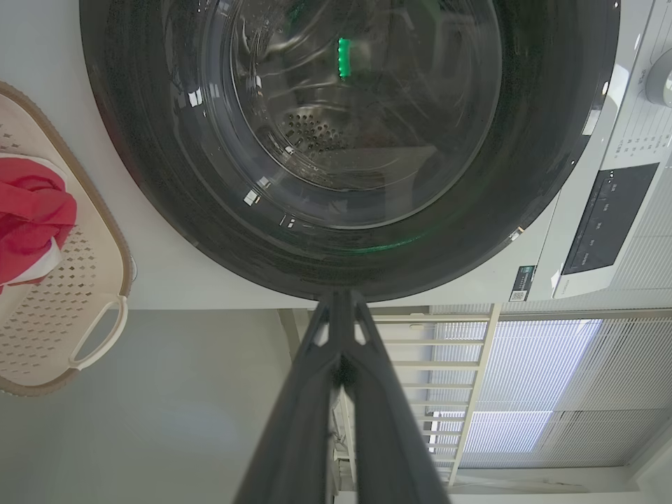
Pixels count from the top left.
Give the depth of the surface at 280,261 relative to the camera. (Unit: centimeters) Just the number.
41.6
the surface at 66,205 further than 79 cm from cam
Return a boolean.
False
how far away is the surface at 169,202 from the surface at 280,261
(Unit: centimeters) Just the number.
13.9
